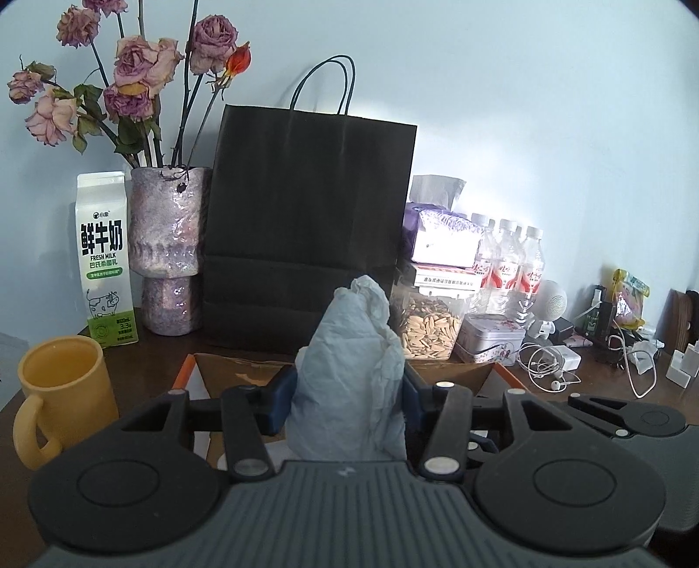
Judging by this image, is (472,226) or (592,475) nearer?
(592,475)

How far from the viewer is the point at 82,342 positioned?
0.790 ft

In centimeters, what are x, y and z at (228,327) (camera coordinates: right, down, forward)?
(-16.5, 5.0, 43.1)

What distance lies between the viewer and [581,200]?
0.55 metres

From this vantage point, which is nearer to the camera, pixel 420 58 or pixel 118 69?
pixel 118 69

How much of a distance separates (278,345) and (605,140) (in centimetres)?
81.7

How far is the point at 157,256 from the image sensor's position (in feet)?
1.23

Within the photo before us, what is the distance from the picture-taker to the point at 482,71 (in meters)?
0.45

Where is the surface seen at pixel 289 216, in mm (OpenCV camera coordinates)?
(-73, -95, 403)

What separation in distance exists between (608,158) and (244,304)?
2.703 feet

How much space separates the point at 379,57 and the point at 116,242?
1.567 feet

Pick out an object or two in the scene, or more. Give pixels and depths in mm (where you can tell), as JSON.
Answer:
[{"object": "seed jar", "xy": [430, 323], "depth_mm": 456}, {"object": "crumpled white tissue wad", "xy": [350, 372], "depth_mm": 125}, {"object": "milk carton", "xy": [105, 258], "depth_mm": 329}, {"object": "orange cardboard box", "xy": [186, 372], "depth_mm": 251}, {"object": "black paper bag", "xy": [306, 227], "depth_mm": 409}, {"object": "yellow mug", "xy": [61, 385]}]

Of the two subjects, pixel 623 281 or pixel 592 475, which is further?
pixel 623 281

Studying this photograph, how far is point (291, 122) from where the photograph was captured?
14.69 inches

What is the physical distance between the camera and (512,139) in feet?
1.63

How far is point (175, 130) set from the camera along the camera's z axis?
41.6 centimetres

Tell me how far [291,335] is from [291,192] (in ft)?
0.64

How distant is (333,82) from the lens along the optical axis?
43.4cm
